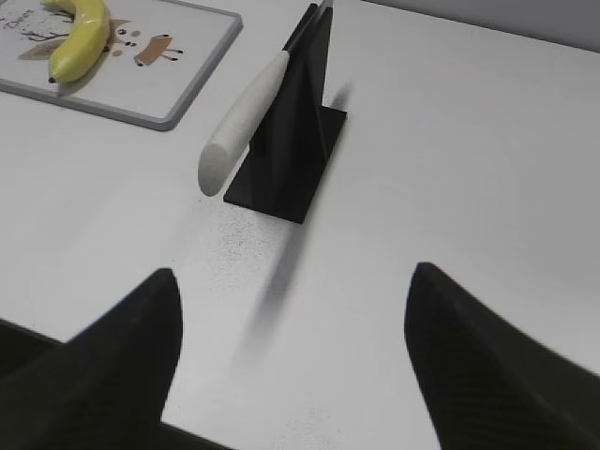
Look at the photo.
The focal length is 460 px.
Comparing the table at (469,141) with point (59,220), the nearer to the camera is point (59,220).
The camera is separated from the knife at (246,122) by 0.279 m.
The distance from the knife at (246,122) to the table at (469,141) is 0.284 m.
